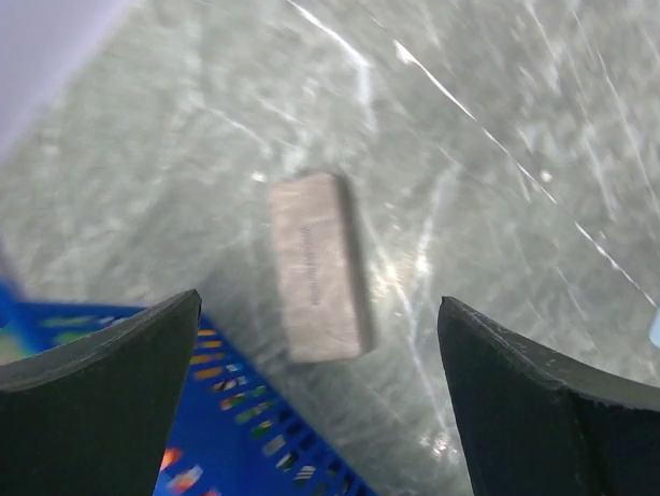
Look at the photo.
Q: Camera distance of pixel (297, 222) (mm)?
A: 365
Q: Distance, pixel (297, 222) to pixel (529, 271) (mm)?
A: 195
Q: Distance of pixel (202, 480) from the lens (mm)?
A: 231
Q: Give me the depth of pixel (292, 185). Measure in mm.
A: 368
Q: Can you tell how far pixel (529, 271) is from the camera (mm)?
A: 334
Q: In this image, is pixel (642, 32) over 640mm away from the camera? Answer yes or no.
A: No
Q: For the log: distance between pixel (642, 32) and pixel (345, 208) (mm)?
A: 264
